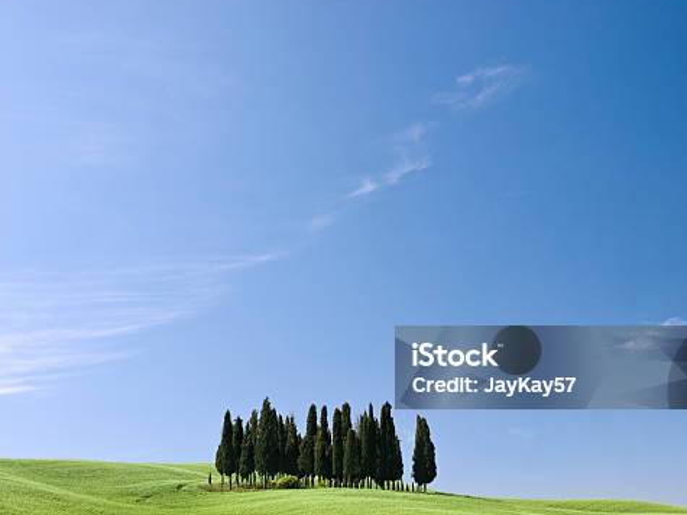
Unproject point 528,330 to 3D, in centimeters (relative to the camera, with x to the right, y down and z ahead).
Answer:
(958, 380, 4353)

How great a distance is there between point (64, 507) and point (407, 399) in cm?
3375

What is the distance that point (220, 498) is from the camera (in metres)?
78.9

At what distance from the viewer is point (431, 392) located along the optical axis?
41734 mm

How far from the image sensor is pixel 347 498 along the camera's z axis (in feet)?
220

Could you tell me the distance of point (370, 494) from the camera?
7548 cm

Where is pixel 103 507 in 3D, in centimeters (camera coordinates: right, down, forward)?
(-1896, 1972, 6508)

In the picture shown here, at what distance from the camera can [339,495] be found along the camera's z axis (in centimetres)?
7227

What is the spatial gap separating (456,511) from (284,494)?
911 inches

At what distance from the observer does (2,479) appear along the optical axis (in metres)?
71.5

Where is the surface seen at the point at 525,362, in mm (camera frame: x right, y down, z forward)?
(9321, 5382, 43010)

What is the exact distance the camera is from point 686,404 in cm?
4153

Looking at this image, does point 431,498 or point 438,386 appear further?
point 431,498

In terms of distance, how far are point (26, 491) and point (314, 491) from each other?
2569cm

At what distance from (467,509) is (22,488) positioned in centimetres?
3633

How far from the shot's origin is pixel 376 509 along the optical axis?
57568mm

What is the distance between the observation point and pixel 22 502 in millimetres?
61019

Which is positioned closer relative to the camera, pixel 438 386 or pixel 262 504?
pixel 438 386

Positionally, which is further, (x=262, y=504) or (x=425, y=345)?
(x=262, y=504)

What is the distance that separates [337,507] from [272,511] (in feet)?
16.3

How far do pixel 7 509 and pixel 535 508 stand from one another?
4684 centimetres
